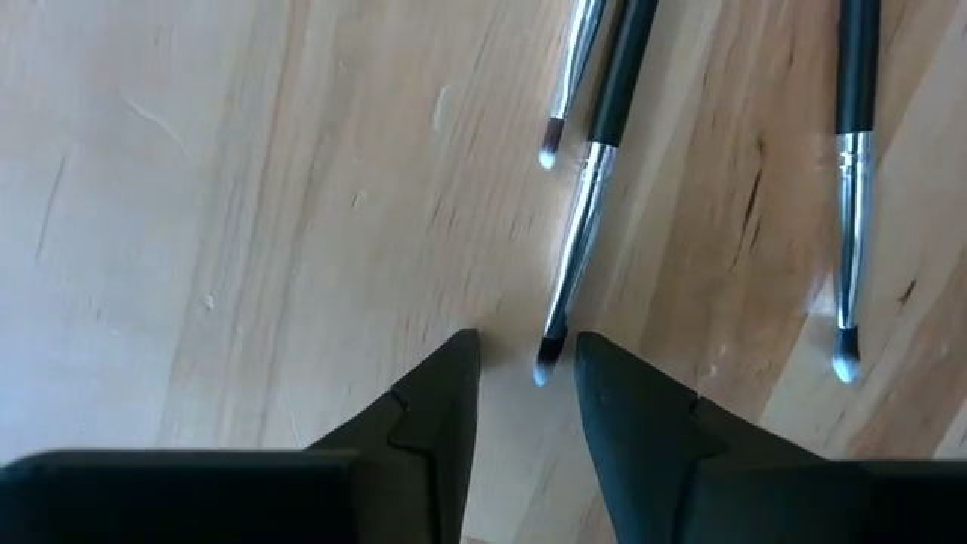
offset from gripper axis to the silver ferrule at pixel column 857, row 153: Right: 6 cm; up: 5 cm.
